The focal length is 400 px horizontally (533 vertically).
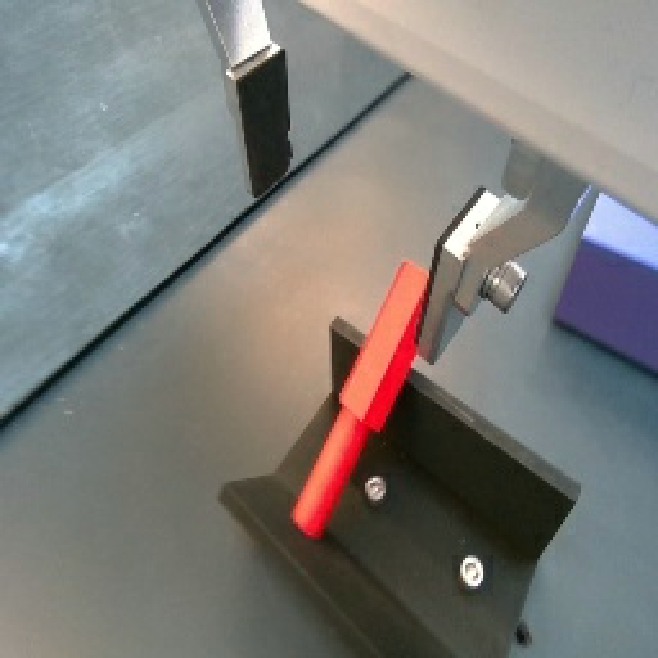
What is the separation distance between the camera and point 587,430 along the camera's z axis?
222 mm

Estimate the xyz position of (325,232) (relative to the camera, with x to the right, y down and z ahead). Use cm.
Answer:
(0.3, -5.9, 32.8)

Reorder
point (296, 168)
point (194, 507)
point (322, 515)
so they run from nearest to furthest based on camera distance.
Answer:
point (322, 515), point (194, 507), point (296, 168)

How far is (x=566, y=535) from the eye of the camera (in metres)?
0.192

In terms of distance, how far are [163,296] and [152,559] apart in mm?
147

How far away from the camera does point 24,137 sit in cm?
26.2

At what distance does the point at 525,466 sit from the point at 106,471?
211mm

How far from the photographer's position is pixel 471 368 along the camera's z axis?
24.8 centimetres

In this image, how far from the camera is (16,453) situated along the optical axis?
230mm

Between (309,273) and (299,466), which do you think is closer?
(299,466)

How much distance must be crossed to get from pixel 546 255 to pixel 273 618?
10.47 inches

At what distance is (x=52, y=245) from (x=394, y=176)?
0.274m

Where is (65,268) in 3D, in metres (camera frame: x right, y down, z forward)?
(-0.169, -0.030, 0.262)

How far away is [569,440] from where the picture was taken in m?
0.219

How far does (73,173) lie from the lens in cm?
27.3

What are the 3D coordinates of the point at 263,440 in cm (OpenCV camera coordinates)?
(-3.3, 4.8, 22.8)

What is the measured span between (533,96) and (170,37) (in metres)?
0.344

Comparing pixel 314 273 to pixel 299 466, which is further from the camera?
pixel 314 273

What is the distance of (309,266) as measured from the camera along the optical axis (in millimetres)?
306

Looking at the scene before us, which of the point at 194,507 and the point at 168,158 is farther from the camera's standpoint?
the point at 168,158

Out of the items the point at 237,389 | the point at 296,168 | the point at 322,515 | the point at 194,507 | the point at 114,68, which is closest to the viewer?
the point at 322,515

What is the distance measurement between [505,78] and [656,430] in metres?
0.232

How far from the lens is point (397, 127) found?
0.418 meters
